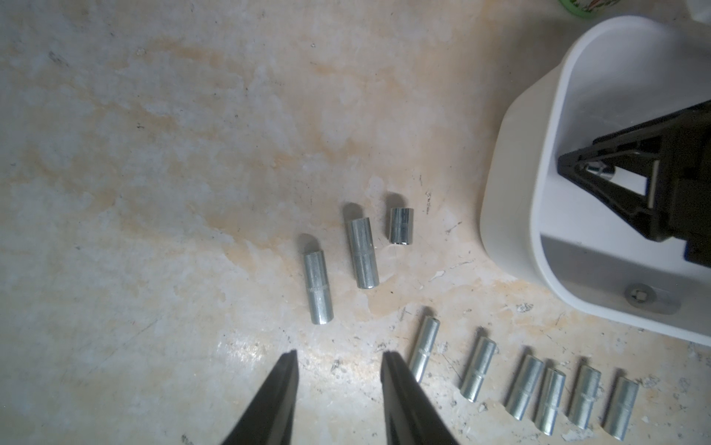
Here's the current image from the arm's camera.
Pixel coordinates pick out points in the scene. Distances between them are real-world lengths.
The direct distance between the point at [147, 125] and the point at [140, 18] works out to 72 millimetres.
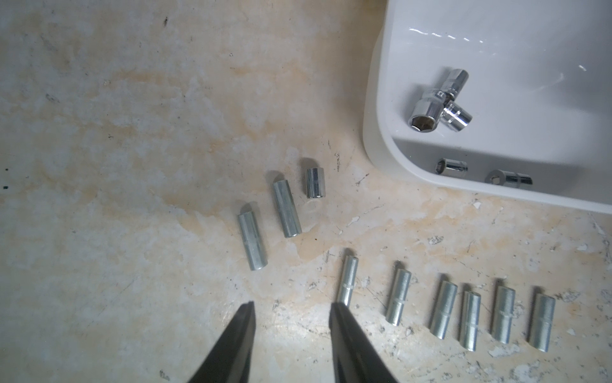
The direct distance between the point at [283, 28] and the point at [102, 30] works out to 178 millimetres.
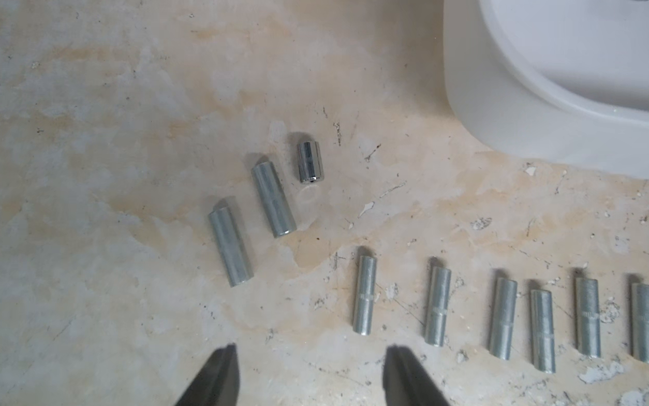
The direct distance between the point at [168, 34] and the point at [401, 381] works out to 271 millimetres.
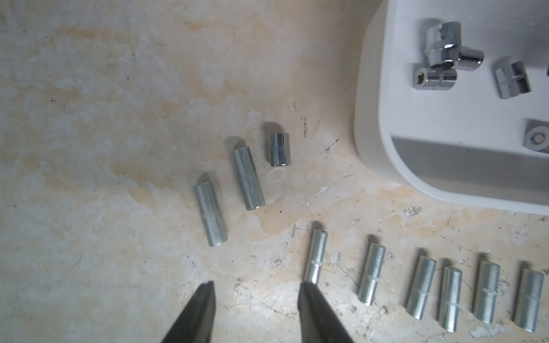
The direct distance between the point at [202, 88] and the point at [485, 157] works out to 255 millimetres.
